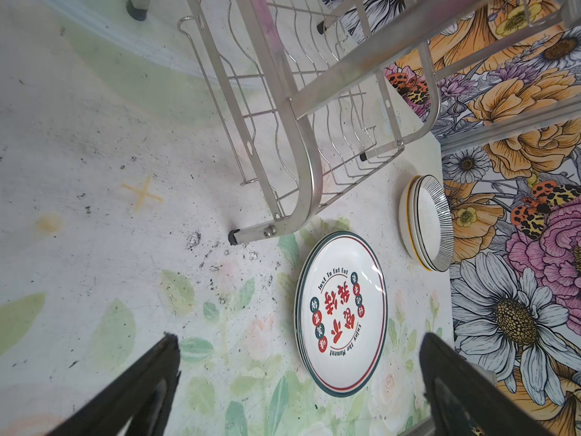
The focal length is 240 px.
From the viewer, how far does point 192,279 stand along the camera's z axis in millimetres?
243

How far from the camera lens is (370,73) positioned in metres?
0.113

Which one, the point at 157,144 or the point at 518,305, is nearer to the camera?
the point at 157,144

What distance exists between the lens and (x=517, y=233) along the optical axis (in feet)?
2.144

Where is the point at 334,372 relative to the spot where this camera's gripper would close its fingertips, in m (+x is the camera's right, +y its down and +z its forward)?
(0.055, 0.141, 0.229)

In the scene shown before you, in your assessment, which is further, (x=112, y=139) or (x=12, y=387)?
(x=112, y=139)

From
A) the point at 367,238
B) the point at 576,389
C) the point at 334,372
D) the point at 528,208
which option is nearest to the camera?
the point at 334,372

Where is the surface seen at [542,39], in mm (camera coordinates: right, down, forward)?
(524, -346, 473)

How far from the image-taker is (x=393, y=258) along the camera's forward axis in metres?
0.498

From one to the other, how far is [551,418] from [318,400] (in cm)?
64.5

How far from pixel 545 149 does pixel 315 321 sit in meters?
0.808

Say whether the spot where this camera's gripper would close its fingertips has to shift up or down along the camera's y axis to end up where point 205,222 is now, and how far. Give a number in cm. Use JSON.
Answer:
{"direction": "up", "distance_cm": 4.4}

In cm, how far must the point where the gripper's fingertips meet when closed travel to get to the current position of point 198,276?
17.8

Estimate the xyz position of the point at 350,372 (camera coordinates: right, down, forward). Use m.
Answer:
(0.084, 0.198, 0.339)

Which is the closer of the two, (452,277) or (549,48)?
(549,48)

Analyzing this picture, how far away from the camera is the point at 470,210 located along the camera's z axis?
0.753 meters

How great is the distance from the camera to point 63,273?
0.613ft

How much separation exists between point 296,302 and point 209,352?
101 mm

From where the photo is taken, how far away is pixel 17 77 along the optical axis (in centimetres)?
18.2

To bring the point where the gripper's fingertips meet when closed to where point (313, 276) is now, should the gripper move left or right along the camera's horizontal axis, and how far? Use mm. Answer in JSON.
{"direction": "right", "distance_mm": 28}

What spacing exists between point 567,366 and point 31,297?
0.936 metres

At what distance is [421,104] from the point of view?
2.239 feet

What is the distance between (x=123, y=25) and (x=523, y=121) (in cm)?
94.7

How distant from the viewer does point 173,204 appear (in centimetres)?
24.0

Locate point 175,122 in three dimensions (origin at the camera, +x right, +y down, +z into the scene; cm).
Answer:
(-11.5, -9.0, 25.0)

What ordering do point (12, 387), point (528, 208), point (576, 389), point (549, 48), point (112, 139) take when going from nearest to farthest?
point (12, 387) → point (112, 139) → point (549, 48) → point (576, 389) → point (528, 208)

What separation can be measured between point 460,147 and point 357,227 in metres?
0.637
